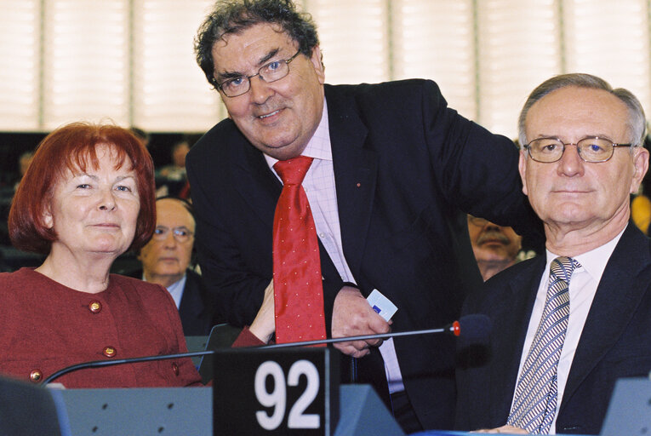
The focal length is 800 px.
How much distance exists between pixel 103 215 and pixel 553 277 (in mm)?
1211

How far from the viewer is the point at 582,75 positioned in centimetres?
215

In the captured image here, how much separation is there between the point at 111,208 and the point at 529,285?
1165 mm

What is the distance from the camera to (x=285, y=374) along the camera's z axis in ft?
4.15

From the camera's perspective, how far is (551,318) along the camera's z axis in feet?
6.41

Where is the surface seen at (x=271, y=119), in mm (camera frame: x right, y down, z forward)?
(-159, -292, 2367)

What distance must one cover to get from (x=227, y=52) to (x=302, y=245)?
0.62 metres

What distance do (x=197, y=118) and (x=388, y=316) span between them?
5.45m

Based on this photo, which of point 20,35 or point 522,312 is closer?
point 522,312

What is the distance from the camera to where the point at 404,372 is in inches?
95.3

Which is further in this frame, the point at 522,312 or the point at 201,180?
the point at 201,180

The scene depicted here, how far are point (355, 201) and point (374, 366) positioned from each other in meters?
0.51

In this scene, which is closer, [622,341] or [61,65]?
[622,341]

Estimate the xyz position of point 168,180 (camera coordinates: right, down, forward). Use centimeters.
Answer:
(-106, -26, 536)

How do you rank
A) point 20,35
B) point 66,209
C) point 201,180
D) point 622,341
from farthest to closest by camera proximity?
point 20,35 → point 201,180 → point 66,209 → point 622,341

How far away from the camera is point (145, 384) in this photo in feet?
6.70

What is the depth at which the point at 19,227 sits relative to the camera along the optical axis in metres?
2.20

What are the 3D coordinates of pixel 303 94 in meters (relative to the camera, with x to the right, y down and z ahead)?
(-0.07, -0.37, 2.41)

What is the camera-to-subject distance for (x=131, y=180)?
7.39 feet

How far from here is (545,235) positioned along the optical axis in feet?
7.97

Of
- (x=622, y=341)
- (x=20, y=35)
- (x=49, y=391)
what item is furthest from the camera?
(x=20, y=35)

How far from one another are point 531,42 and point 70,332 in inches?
250

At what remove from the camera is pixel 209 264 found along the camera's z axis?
2621mm
